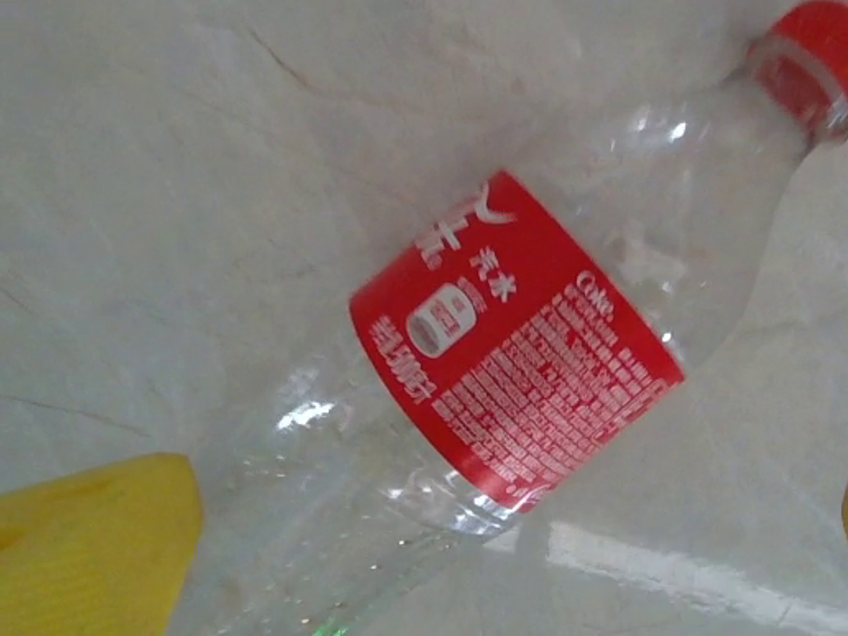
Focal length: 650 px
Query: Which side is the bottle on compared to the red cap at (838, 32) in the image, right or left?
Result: left
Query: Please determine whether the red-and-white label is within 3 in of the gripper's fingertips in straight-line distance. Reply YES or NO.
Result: YES
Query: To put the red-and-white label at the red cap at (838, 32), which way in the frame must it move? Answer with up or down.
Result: up
